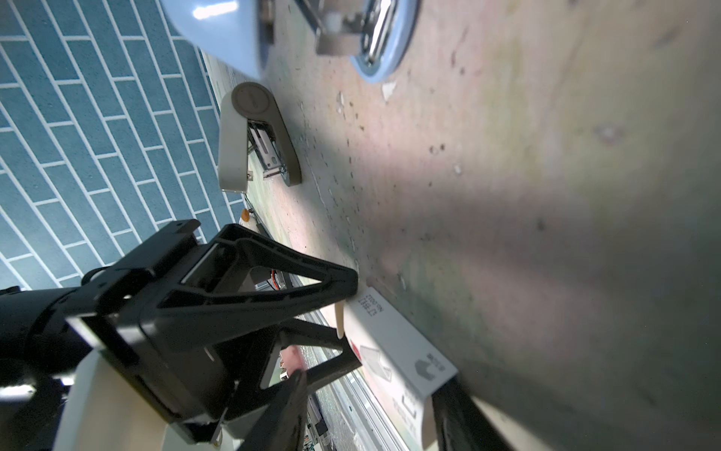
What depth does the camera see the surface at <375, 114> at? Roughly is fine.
8 cm
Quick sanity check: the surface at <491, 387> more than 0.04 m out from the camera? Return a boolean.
true
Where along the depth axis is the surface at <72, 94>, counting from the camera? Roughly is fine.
49 cm
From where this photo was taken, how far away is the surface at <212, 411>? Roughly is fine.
11 cm
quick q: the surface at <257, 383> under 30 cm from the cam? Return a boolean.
true
